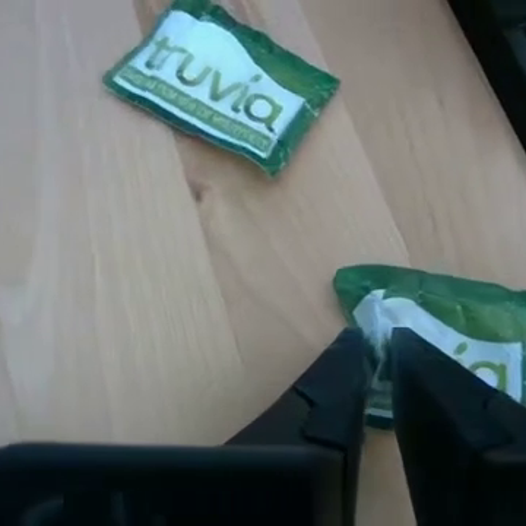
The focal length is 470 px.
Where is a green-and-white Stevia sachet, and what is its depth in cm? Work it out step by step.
Position in the image: (211, 75)
Edges: (148, 38), (304, 134)
Apparent span = √((304 − 148)² + (134 − 38)²) = 183 px
Real span ≈ 4.2 cm
Depth = focal length × real span / apparent span = 470 × 4.2 / 183 = 10.8 cm
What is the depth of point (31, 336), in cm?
8.8
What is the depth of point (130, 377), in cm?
8.9
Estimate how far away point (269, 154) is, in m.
0.10
